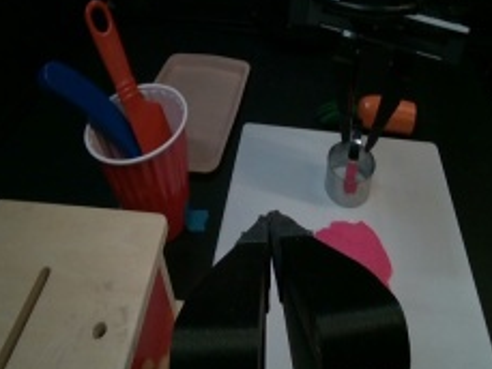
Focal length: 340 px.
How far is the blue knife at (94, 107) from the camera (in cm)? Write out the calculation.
True size ~ 2.8 cm
Edge pixels: (85, 118), (107, 94)
Size in pixels = sqrt((107 - 85)**2 + (118 - 94)**2) = 33 px
Depth = focal length * true size / size in pixels = 340 * 2.8 / 33 = 28.8 cm
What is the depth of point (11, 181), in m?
0.433
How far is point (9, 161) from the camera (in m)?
0.454
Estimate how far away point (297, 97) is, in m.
0.521
